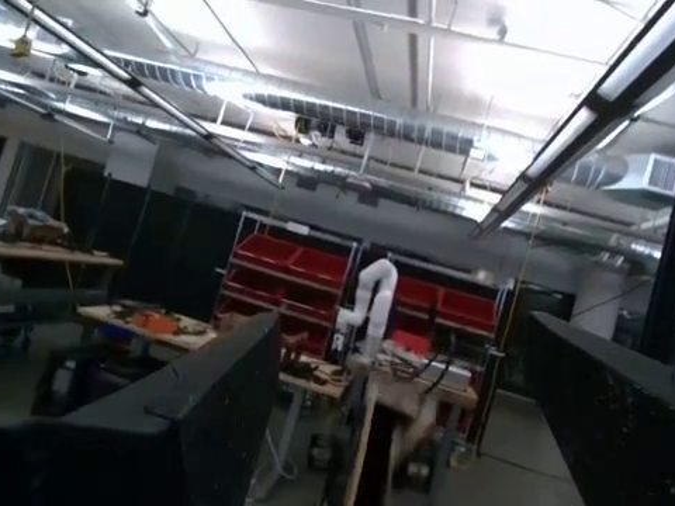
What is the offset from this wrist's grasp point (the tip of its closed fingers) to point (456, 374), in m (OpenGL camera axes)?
(0.692, -0.703, -2.545)

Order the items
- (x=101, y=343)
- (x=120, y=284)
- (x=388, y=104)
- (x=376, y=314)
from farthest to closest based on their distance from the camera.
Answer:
(x=120, y=284), (x=388, y=104), (x=101, y=343), (x=376, y=314)

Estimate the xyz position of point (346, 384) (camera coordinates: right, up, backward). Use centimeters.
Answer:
(6.6, -86.2, -298.3)

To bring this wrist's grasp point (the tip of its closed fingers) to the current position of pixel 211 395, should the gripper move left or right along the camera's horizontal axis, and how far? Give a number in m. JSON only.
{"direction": "left", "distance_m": 0.037}

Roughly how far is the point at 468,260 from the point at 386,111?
6.624ft

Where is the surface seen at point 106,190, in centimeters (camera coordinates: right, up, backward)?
(-253.3, 68.9, -519.6)

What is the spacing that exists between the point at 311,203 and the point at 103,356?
2.837m

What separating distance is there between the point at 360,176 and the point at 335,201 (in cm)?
46.9

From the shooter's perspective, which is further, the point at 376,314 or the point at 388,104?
the point at 388,104

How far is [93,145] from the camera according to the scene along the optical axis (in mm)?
5372

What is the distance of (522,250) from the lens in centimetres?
518.4

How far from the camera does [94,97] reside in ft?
17.692

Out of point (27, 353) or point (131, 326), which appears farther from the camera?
point (27, 353)

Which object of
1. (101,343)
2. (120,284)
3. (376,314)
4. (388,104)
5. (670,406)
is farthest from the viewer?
(120,284)

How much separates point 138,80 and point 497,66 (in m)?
2.749

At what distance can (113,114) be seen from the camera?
5.413m

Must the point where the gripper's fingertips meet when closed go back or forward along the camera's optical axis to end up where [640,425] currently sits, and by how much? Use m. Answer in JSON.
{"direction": "back", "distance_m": 0.042}

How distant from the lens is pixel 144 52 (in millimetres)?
4347

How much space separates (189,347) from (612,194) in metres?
3.555

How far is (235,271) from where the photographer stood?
487.6 centimetres

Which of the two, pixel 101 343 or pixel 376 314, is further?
pixel 101 343

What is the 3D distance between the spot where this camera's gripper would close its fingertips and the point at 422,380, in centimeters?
266.0

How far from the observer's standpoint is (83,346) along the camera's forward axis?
3206 mm

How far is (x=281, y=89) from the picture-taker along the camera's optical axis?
4.201 metres

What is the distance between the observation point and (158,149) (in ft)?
18.016

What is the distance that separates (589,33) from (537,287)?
3.264m

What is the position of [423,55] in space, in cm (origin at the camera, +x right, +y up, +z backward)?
(64.6, 146.4, -333.3)
